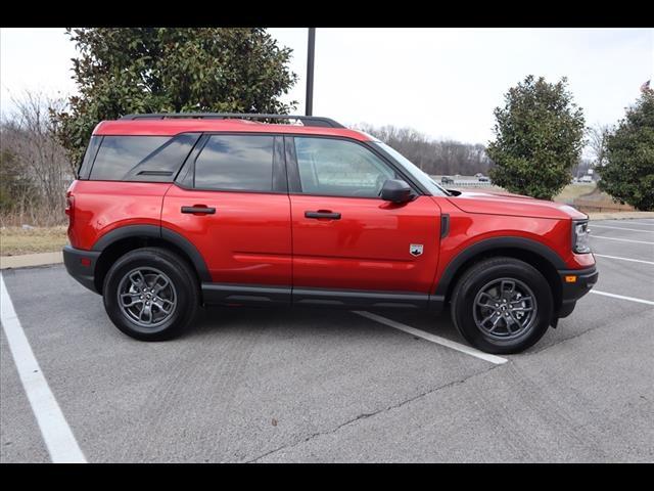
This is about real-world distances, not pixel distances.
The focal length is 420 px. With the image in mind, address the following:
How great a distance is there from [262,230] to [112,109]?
187 inches

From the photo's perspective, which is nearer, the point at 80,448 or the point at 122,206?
the point at 80,448

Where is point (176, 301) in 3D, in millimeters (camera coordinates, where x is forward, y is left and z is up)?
(3574, 1281, -473)

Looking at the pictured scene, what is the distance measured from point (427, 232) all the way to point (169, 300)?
2.26 metres

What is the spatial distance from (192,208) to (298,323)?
1.49 meters

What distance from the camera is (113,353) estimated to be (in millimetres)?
3377

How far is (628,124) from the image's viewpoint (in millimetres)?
23156

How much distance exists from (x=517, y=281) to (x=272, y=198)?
82.5 inches

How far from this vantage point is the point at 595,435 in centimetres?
239

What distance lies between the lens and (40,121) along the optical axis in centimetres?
1456

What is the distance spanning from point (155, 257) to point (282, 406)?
1.74m

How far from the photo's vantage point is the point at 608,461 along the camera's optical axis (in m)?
2.18

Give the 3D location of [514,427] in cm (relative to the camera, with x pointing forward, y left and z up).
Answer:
(245, -109, -106)

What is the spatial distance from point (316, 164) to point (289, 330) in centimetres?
154

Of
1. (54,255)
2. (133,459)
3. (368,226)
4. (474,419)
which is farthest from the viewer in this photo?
(54,255)

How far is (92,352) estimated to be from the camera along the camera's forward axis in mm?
3383

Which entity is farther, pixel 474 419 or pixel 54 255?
pixel 54 255

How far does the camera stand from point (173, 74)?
6504 mm

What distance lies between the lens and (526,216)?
334 centimetres

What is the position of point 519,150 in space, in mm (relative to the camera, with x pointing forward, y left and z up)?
(16516, -7567, 3713)

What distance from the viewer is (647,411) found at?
2.66m

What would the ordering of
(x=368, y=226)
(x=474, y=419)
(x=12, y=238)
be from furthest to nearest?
(x=12, y=238)
(x=368, y=226)
(x=474, y=419)

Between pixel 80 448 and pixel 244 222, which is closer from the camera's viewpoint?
pixel 80 448
